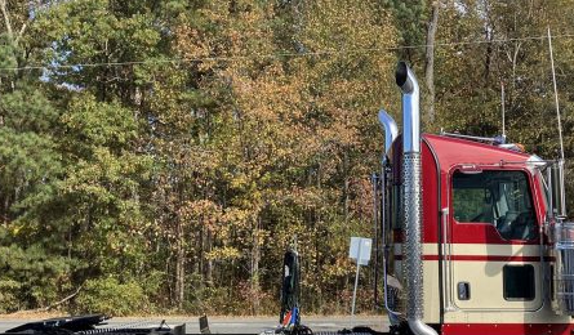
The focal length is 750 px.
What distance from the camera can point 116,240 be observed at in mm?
25227

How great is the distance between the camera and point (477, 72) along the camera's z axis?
1205 inches

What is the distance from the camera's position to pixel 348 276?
24267 millimetres

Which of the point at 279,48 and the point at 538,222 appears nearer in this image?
the point at 538,222

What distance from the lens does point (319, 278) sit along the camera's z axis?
79.4 feet

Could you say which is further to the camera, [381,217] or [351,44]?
[351,44]

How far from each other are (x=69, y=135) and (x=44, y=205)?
261cm

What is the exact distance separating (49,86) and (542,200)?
24.1 metres

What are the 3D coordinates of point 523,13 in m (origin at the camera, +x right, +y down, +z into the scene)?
(9.19, -6.00, 28.74)

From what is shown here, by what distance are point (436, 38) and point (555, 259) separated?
26.9 metres

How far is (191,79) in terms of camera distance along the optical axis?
26162 millimetres

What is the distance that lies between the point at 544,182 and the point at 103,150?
67.1ft

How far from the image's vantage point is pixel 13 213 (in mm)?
27413

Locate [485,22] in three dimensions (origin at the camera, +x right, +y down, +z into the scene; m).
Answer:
(8.11, -5.93, 30.23)

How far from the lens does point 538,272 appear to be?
247 inches

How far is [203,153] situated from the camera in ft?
78.5

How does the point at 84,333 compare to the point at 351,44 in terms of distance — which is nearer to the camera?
the point at 84,333

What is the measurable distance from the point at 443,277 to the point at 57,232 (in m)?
22.4

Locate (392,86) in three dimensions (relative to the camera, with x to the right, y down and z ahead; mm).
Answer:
(3454, -2629, 24352)

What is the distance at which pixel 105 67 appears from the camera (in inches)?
1084

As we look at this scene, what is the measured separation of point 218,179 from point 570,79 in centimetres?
1286
